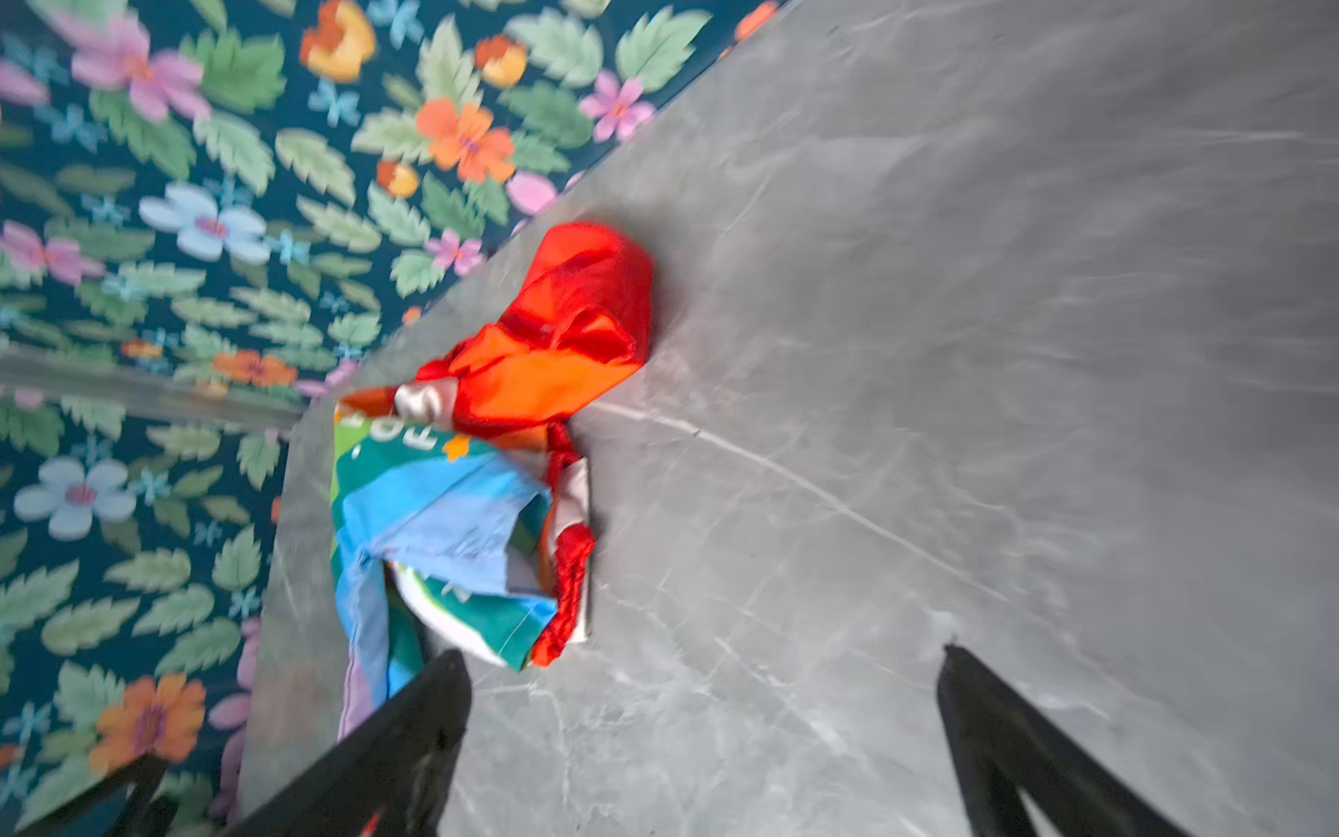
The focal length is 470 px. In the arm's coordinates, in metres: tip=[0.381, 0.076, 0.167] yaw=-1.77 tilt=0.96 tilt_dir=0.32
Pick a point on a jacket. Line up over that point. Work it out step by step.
Jacket: at (463, 507)
Going straight down, the gripper lands at: (879, 625)
Gap right in the picture ≈ -0.249 m
Gap up in the picture ≈ 0.061 m
Picture right, in the arm's axes = (cos(yaw), sin(yaw)) = (cos(-1.77), sin(-1.77)) = (-0.198, -0.980)
Picture up, in the arm's axes = (-sin(yaw), cos(yaw)) = (0.980, -0.198)
Move = gap right · picture right + gap up · picture up = -0.249 · (-0.198, -0.980) + 0.061 · (0.980, -0.198) = (0.109, 0.232) m
Goal = tip + move = (0.381, 0.076) + (0.109, 0.232) = (0.490, 0.308) m
Distance to move = √(0.109² + 0.232²) = 0.256 m
Lined up before moving (within 0.02 m)? 0.256 ≥ 0.02, so no
